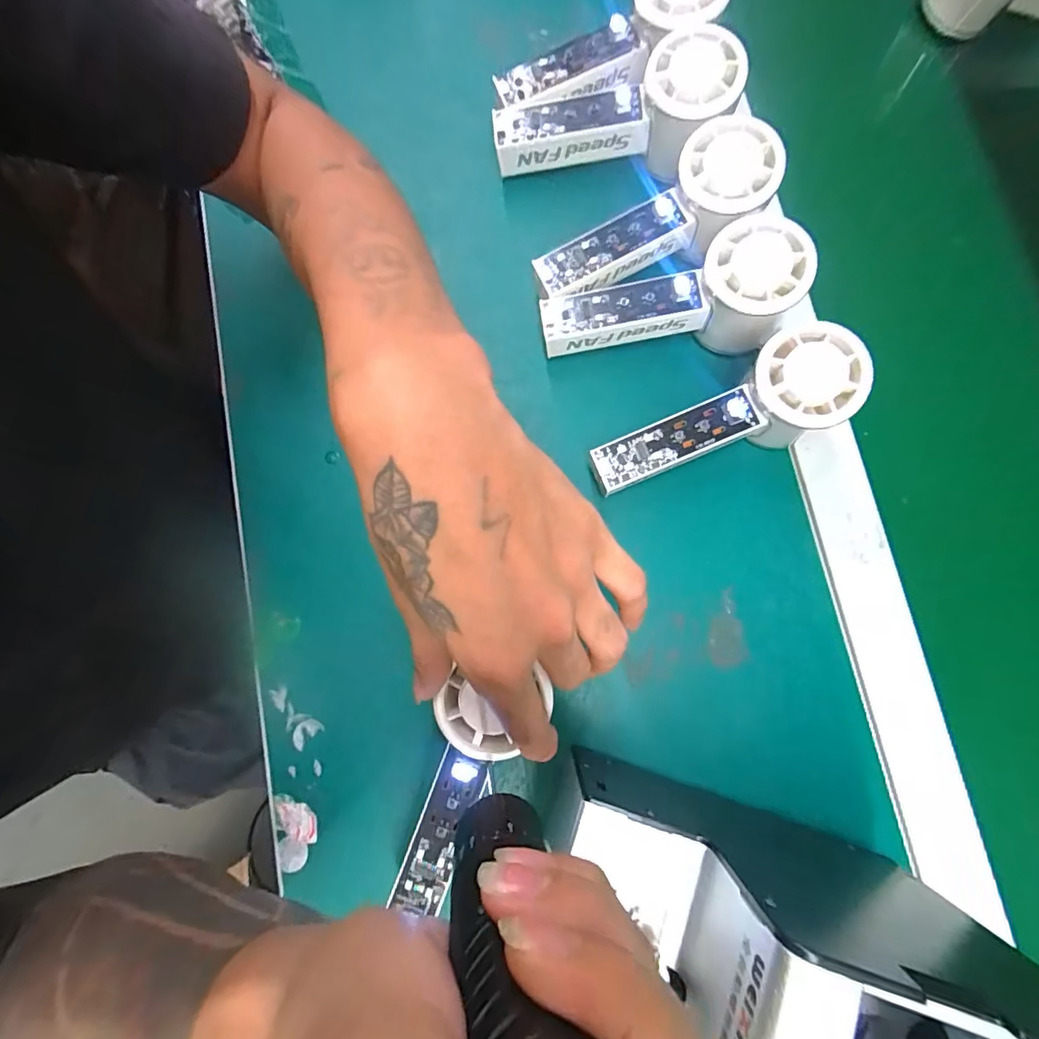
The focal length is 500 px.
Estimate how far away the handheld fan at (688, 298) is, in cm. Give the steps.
Endpoints: (546, 356), (815, 244)
True span ≈ 17.3 cm
Span in pixels = √((815 − 546)² + (356 − 244)²) = 291 px
Depth = focal length × true span ÷ span in pixels = 500 × 17.3 ÷ 291 = 29.7 cm
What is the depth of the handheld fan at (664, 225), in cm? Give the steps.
Endpoints: (544, 298), (775, 131)
True span ≈ 17.3 cm
Span in pixels = √((775 − 544)² + (298 − 131)²) = 285 px
Depth = focal length × true span ÷ span in pixels = 500 × 17.3 ÷ 285 = 30.4 cm
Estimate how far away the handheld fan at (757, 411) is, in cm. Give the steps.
Endpoints: (592, 474), (869, 351)
True span ≈ 17.8 cm
Span in pixels = √((869 − 592)² + (474 − 351)²) = 303 px
Depth = focal length × true span ÷ span in pixels = 500 × 17.8 ÷ 303 = 29.4 cm
